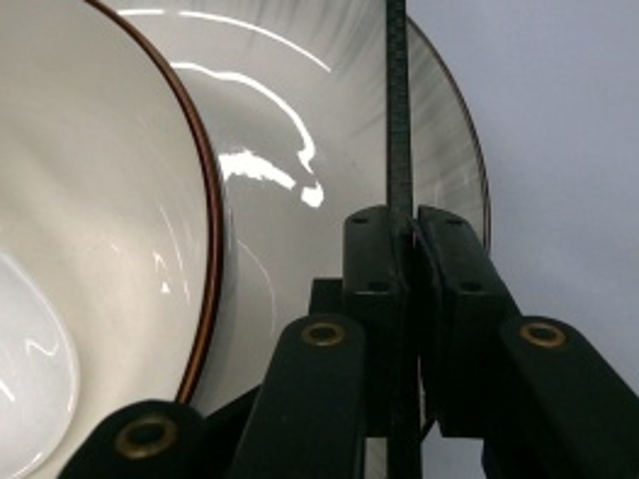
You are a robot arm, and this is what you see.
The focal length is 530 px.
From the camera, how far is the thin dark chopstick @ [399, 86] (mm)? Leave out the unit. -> 107
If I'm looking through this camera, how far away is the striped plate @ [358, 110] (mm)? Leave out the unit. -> 150
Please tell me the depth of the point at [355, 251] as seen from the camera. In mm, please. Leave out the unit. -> 87
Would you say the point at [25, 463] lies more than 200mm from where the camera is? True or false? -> false
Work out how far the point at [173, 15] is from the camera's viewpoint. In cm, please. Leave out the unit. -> 16.3
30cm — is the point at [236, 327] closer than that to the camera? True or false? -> true
